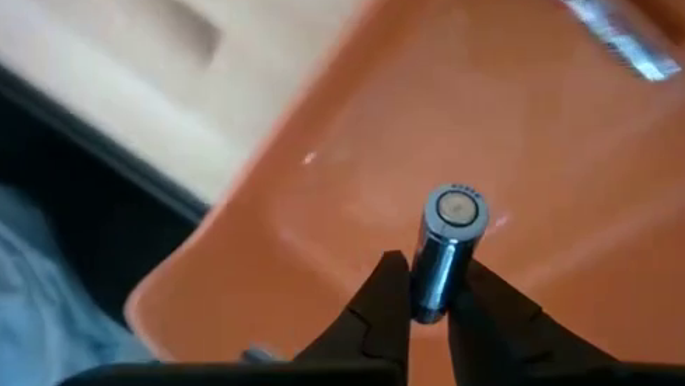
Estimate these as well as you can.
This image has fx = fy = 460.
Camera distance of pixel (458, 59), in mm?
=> 151 millimeters
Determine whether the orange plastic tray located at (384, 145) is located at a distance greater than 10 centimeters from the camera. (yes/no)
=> yes
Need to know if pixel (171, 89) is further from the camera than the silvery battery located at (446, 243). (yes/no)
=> yes
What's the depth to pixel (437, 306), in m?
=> 0.088 meters
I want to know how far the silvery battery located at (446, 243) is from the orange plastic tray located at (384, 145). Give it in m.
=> 0.111 meters
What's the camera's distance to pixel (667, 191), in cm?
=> 14.7 centimeters
